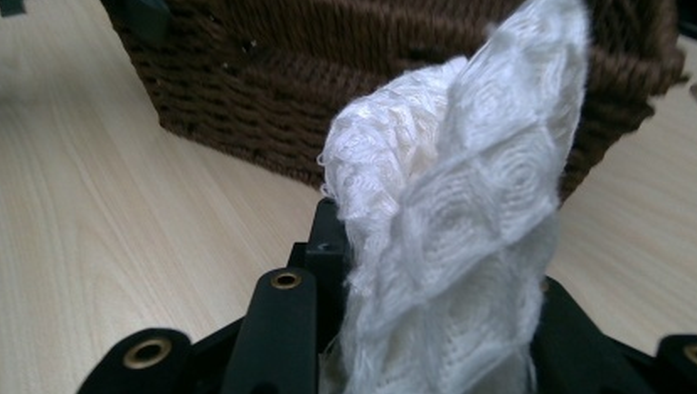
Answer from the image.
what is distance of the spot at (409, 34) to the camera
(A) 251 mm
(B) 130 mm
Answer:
B
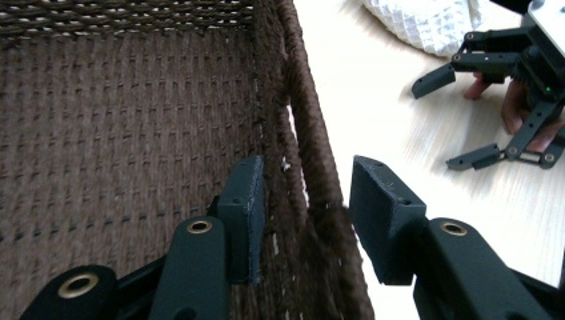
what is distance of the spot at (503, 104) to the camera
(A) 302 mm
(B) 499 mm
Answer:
A
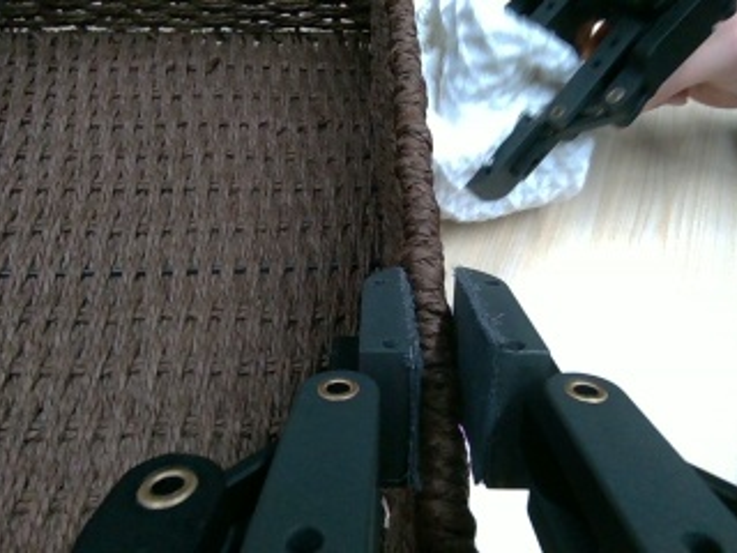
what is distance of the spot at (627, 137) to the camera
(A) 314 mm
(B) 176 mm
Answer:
A
